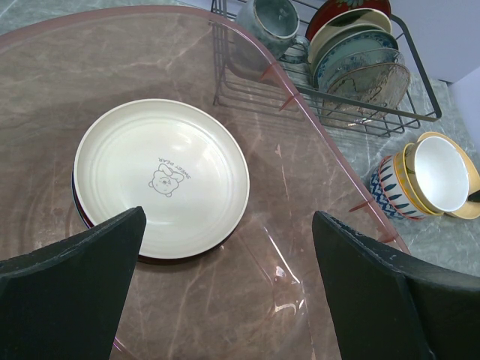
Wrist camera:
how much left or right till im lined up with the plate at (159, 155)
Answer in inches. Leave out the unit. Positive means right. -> -3.7
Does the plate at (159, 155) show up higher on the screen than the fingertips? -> yes
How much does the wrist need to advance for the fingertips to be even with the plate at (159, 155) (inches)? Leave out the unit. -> 6.9
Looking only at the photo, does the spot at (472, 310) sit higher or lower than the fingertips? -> lower
